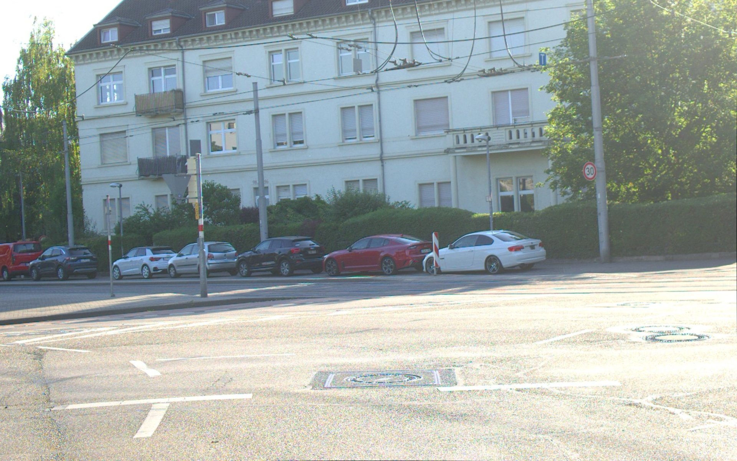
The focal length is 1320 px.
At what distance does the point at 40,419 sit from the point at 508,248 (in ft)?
107

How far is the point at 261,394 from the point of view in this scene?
11095 mm

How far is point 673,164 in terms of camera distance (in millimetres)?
46857

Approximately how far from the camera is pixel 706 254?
4107 cm

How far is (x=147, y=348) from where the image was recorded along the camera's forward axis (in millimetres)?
16109

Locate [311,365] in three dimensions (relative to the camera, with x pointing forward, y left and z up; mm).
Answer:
(13239, 544, -1392)

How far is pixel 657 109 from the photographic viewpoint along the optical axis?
44.6m

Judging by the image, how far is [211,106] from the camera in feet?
246

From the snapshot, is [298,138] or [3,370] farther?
[298,138]

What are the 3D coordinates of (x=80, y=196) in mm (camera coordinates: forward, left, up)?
(69003, 14984, 1521)

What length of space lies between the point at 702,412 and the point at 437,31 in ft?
195

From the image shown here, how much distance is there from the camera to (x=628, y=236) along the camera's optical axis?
42.6 meters

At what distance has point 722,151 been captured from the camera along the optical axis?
46082mm

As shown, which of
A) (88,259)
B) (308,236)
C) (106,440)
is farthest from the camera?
(88,259)

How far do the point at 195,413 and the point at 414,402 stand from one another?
174cm

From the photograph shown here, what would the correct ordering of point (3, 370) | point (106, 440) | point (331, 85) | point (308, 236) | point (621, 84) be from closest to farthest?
point (106, 440) < point (3, 370) < point (621, 84) < point (308, 236) < point (331, 85)

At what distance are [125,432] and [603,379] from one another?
4.29 metres

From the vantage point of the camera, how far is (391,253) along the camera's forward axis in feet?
153

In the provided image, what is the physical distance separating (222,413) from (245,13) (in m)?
66.4

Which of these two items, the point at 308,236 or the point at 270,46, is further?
the point at 270,46

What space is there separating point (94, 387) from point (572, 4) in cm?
5488

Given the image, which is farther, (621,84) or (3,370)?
(621,84)

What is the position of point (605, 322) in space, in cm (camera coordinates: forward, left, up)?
(1709, -311, -125)
